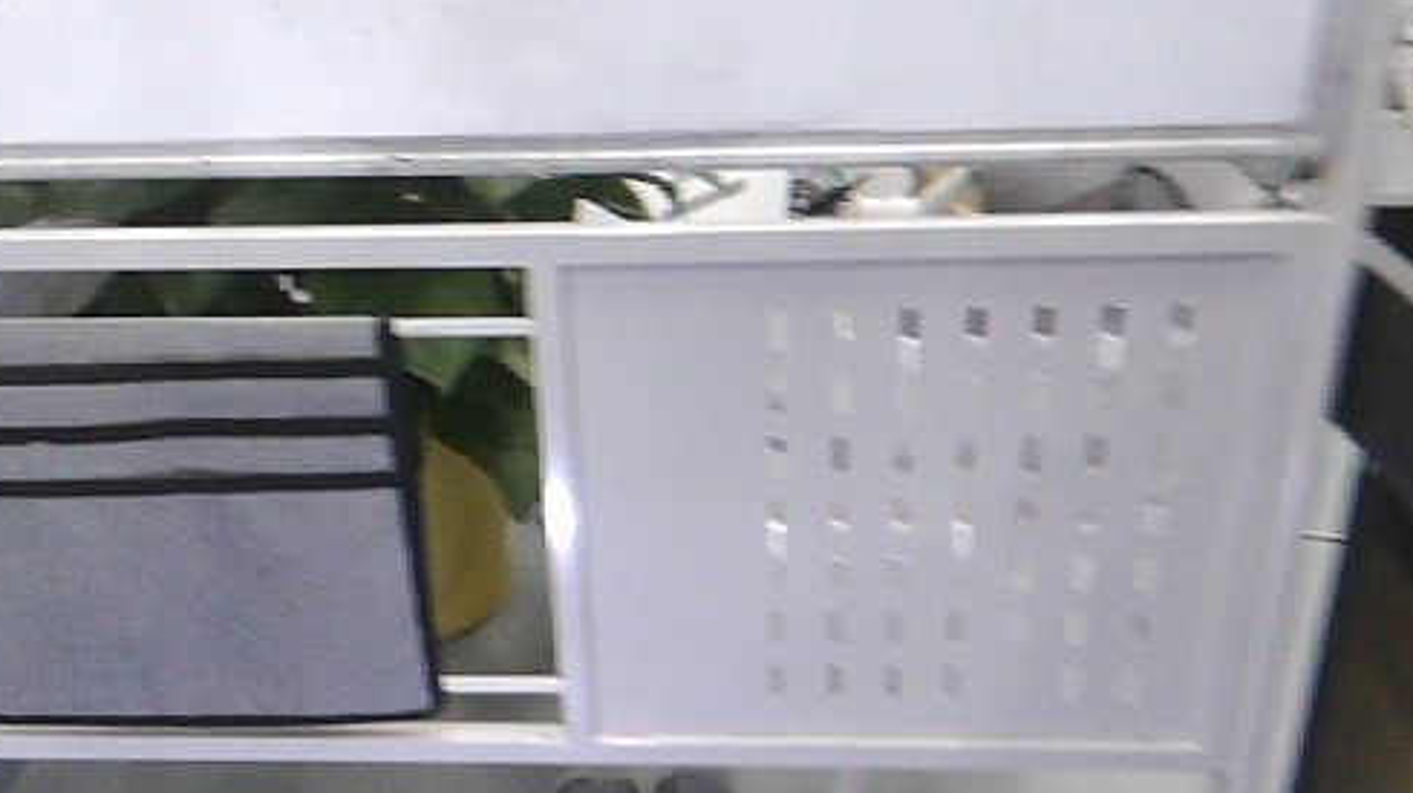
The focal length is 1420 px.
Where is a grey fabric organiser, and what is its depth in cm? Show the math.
Location: (76, 520)
Edges: (90, 320), (93, 721)
Apparent size = sqrt((93 - 90)^2 + (721 - 320)^2) = 401 px
True size ≈ 26.7 cm
Depth = focal length * true size / apparent size = 1420 * 26.7 / 401 = 94.5 cm
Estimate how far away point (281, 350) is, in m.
0.812
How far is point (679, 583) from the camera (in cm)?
88.5
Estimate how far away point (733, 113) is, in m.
0.752
